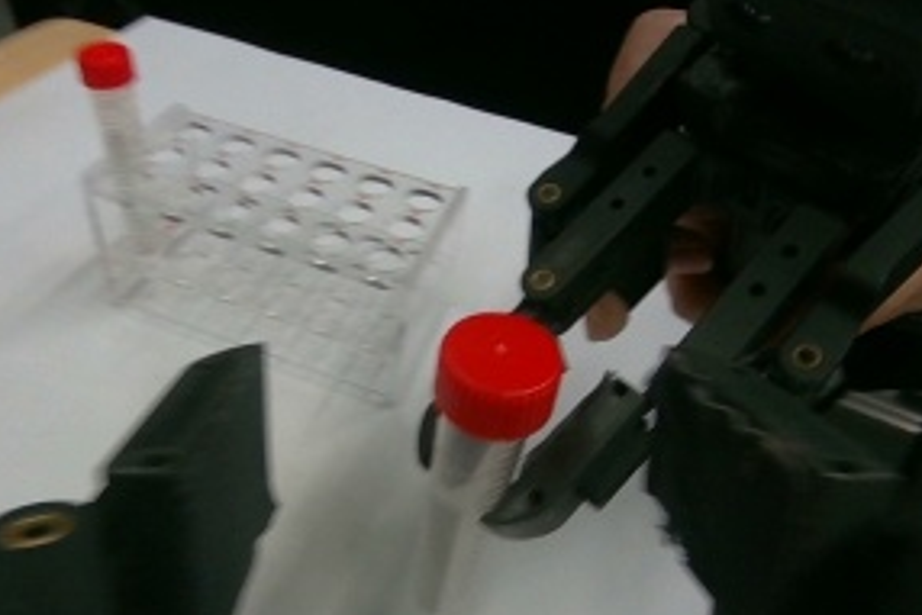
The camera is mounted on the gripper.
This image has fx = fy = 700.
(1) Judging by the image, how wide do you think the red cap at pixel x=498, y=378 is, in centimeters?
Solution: 2.0
